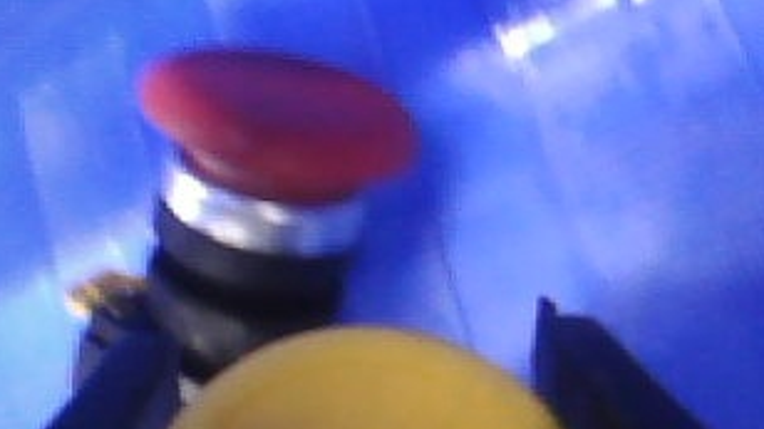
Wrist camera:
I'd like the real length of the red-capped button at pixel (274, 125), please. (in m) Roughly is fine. 0.04 metres
